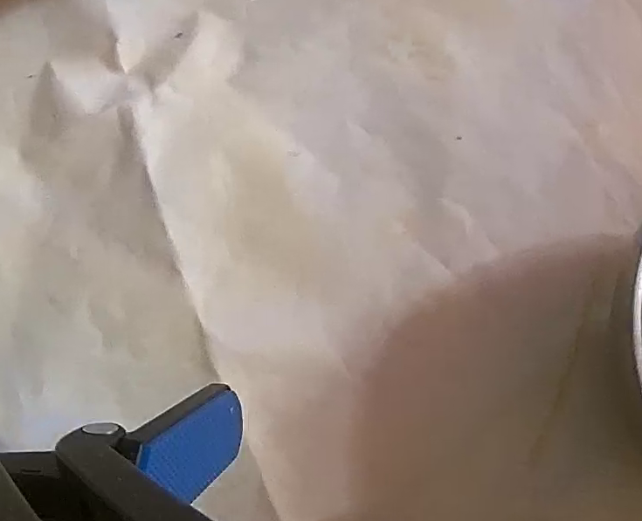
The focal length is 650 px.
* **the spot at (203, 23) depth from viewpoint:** 8.9 in.
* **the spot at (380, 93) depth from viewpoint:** 8.8 in.
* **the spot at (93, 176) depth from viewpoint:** 8.2 in.
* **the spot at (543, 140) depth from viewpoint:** 8.7 in.
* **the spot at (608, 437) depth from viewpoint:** 7.4 in.
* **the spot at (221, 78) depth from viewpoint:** 8.7 in.
